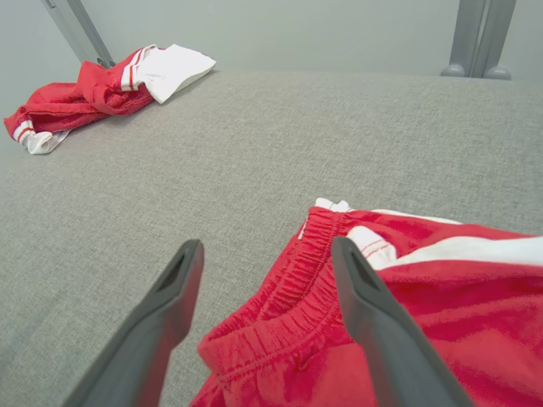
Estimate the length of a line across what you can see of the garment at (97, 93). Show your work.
Physical size ≈ 27.6 cm
Opposite edges: (8, 132), (194, 51)
Apparent size = √((194 − 8)² + (132 − 51)²) = 203 px
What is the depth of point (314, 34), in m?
0.635
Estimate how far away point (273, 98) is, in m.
0.351
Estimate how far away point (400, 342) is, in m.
0.069
